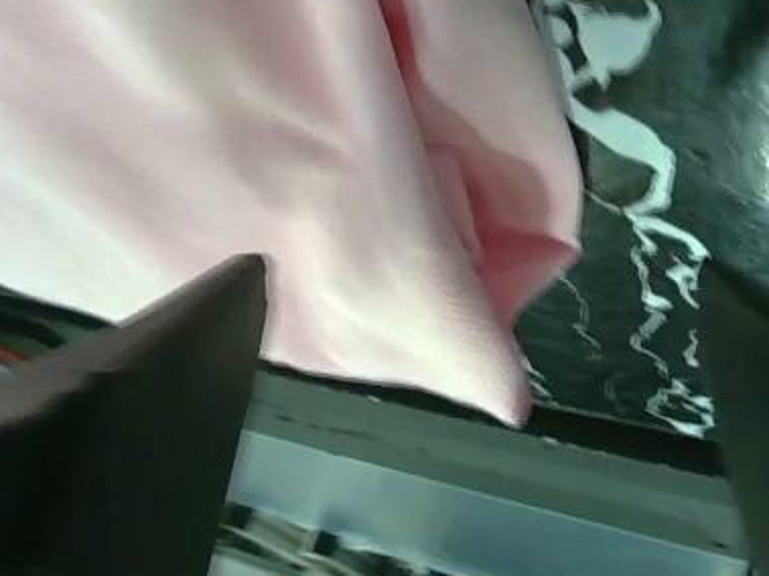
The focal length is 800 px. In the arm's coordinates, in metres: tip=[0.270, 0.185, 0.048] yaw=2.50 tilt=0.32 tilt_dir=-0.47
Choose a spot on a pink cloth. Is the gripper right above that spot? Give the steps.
Pink cloth: at (179, 9)
Where the gripper would land: (486, 253)
Offset right in the image ~ -0.048 m
Offset up in the image ~ 0.050 m
Image right, in the arm's axes = (cos(yaw), sin(yaw)) = (cos(2.50), sin(2.50)) = (-0.801, 0.598)
Image up, in the arm's axes = (-sin(yaw), cos(yaw)) = (-0.598, -0.801)
Move = offset right * image right + offset up * image up = -0.048 * (-0.801, 0.598) + 0.050 * (-0.598, -0.801) = (0.009, -0.069) m
Goal = tip + move = (0.270, 0.185) + (0.009, -0.069) = (0.279, 0.116) m
Length of the move = sqrt(0.009**2 + (-0.069)**2) = 0.070 m
Lined up (within 0.02 m)? 0.070 >= 0.02, so no
